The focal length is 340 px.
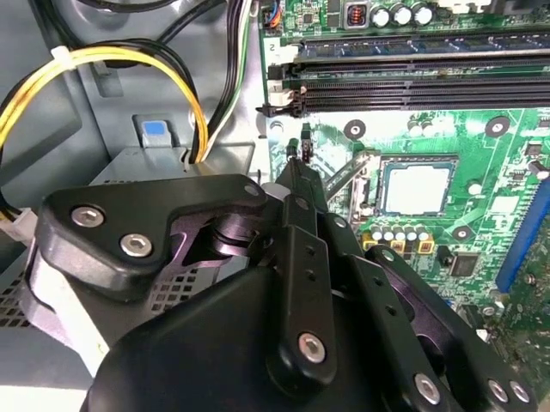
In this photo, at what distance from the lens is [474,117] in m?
0.179

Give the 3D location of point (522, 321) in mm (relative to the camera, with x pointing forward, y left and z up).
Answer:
(219, -162, -77)

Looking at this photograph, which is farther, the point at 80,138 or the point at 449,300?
the point at 449,300

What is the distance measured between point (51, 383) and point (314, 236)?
86 mm

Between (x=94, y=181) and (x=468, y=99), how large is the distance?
0.661 feet

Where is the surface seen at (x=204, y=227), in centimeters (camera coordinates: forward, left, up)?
(11.4, 2.3, -0.8)

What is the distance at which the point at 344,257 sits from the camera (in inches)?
4.18

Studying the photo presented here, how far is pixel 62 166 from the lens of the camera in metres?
0.188

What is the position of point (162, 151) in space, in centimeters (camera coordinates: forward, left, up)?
(21.3, 7.0, 3.2)

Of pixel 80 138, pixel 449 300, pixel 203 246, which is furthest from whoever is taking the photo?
pixel 449 300

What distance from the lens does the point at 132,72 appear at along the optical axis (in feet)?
0.633

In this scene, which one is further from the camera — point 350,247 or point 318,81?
point 318,81

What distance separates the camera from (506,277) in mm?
235

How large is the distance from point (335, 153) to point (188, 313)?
5.97 inches

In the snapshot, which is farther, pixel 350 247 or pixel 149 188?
pixel 350 247

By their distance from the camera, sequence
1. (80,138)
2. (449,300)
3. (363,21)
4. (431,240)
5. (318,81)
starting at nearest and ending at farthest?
(363,21) < (318,81) < (80,138) < (431,240) < (449,300)

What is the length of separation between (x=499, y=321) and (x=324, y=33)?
0.772 feet

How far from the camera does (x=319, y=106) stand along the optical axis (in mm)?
179

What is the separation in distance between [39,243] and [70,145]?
147 mm

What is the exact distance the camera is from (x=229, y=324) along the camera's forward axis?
69mm

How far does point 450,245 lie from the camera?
0.762 ft

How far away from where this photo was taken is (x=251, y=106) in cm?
19.8

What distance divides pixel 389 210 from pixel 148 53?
15.9 cm
